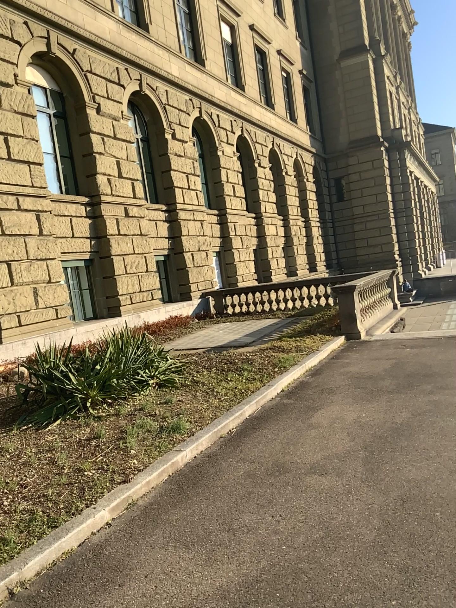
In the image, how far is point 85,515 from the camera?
11.1 feet

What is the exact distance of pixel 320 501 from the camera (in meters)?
3.29

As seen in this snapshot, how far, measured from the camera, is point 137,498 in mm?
3611

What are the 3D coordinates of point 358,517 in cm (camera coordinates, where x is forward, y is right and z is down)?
(301, 79, 132)

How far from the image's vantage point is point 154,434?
4.71 metres

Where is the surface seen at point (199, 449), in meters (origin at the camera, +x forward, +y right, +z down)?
(4.47, -0.24, 1.35)

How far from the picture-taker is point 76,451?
4.40 meters

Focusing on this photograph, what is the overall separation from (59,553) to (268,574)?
127 cm

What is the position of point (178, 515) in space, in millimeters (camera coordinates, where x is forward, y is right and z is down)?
(3322, -322, 1438)

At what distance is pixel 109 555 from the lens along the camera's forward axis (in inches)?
115

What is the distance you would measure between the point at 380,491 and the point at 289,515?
0.64 metres

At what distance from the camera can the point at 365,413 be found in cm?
491

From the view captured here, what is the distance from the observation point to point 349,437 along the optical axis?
4379 mm

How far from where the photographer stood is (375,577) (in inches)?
96.6
